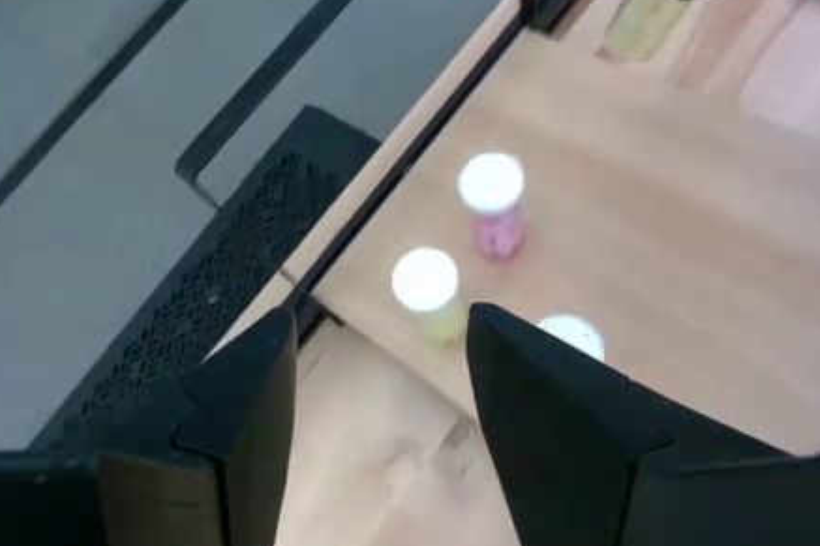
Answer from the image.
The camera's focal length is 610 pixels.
Q1. Hey, is the small bottle seen at 653,4 at most 300 millimetres away from the gripper's fingertips if you measure in a straight line?
A1. yep

Q2. Relative to the pink bottle seen at 492,175, is the small bottle seen at 653,4 up or down in the image?
A2. up

Q3. Along the horizontal axis of the image, is the white cap seen at 425,278 left or right of the small bottle seen at 653,4?
A3. left

Q4. The pink bottle seen at 492,175 stays put; if you carried the small bottle seen at 653,4 there, would you move it right or left across the image?
A4. left

Q5. To bring the white cap seen at 425,278 over to the pink bottle seen at 492,175, does the robot need to move it down or up in the image?
A5. up

